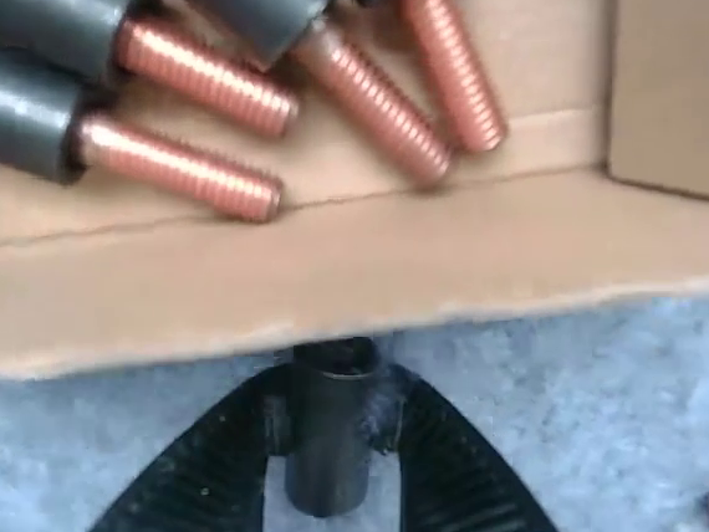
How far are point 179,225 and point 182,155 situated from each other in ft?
0.06

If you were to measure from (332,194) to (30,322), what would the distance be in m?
0.05

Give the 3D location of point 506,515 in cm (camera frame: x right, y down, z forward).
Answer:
(2.2, 3.6, 8.1)

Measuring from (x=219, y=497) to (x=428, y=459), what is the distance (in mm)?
35

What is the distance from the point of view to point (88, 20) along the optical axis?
7.4cm

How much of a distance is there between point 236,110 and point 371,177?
0.03 m

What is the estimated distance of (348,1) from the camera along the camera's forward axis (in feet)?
0.29

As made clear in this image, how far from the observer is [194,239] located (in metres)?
0.09

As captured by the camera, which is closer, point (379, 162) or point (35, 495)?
point (379, 162)

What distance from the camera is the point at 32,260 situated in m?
0.10

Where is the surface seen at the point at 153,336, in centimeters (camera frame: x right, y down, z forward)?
(-2.3, 0.8, 6.5)

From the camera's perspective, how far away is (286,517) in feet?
0.45

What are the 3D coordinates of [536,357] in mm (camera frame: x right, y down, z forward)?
(38, 19, 117)

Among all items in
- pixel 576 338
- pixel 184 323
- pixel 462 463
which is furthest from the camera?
pixel 576 338

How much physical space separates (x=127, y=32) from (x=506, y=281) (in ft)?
0.20

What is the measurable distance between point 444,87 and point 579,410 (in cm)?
7.9

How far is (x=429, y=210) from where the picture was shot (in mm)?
90

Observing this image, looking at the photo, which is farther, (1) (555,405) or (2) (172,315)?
(1) (555,405)

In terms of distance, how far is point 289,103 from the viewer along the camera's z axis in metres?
0.09

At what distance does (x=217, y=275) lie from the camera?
79mm

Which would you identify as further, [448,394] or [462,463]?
[448,394]

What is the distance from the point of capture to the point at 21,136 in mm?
80

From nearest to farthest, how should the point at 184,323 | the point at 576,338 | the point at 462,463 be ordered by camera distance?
the point at 184,323 < the point at 462,463 < the point at 576,338
